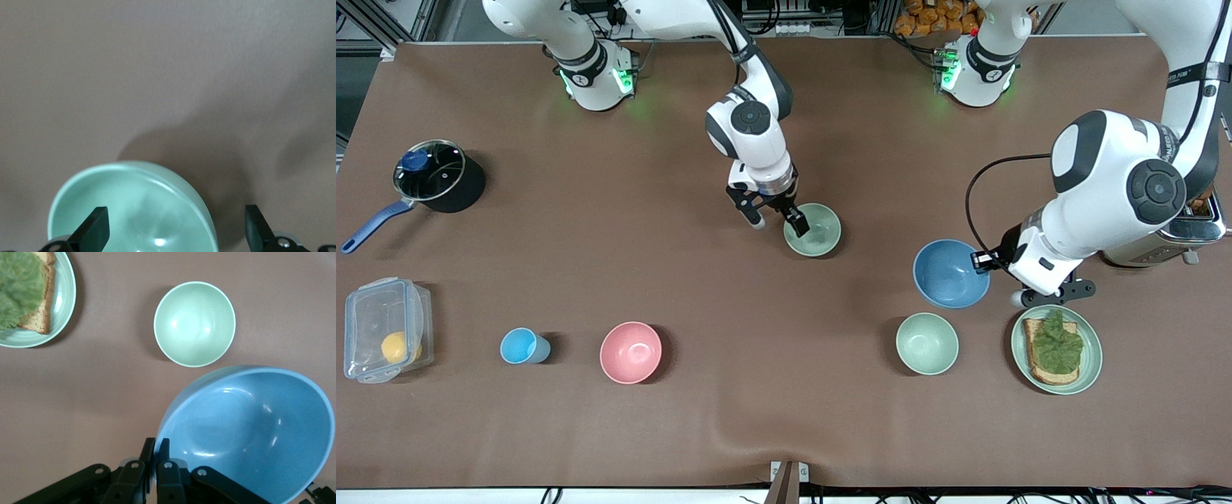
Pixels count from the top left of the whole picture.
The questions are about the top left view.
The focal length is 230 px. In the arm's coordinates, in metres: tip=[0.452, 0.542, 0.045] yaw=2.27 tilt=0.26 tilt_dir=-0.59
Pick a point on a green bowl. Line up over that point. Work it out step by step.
Green bowl: at (135, 216)
Spot straight below the gripper: (192, 183)
Offset right in the picture ~ -0.050 m
Offset up in the picture ~ -0.032 m
Picture right, in the arm's axes = (cos(yaw), sin(yaw)) = (cos(2.27), sin(2.27)) = (-0.644, 0.765)
Picture up, in the arm's axes = (-sin(yaw), cos(yaw)) = (-0.765, -0.644)
Move = offset right * picture right + offset up * picture up = -0.050 * (-0.644, 0.765) + (-0.032) * (-0.765, -0.644) = (0.057, -0.018) m
Goal = tip + move = (0.452, 0.542) + (0.057, -0.018) = (0.509, 0.524) m
Length of the move = sqrt(0.057**2 + (-0.018)**2) = 0.060 m
Lined up before moving (within 0.02 m)? 0.060 >= 0.02, so no
